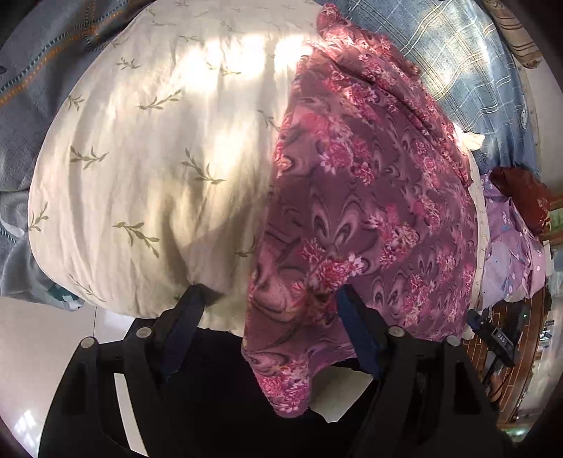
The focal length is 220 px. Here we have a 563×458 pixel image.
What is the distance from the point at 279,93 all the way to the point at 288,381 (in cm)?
20.8

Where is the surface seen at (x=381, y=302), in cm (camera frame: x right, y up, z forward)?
(9.4, -6.1, 16.3)

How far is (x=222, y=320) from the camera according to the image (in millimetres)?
117

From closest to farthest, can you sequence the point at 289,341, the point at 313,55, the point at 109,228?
the point at 109,228
the point at 289,341
the point at 313,55

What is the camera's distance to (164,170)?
0.359ft

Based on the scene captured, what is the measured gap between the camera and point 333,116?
0.15m

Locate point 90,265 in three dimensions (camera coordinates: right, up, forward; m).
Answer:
(-0.103, -0.020, 0.090)

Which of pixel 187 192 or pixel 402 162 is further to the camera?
pixel 402 162

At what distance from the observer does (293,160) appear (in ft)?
0.43

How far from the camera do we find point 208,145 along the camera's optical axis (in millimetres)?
120

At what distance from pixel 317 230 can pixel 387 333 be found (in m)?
0.08

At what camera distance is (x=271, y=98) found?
14.1 cm

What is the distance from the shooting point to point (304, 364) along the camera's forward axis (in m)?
0.12

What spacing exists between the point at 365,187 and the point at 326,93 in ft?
0.28

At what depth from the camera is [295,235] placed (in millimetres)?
126

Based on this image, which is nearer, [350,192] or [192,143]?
[192,143]

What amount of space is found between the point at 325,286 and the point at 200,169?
106mm

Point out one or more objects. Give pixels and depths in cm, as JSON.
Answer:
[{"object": "cream quilt", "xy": [158, 158], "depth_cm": 10.8}, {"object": "purple flowered garment", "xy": [369, 211], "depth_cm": 15.5}]
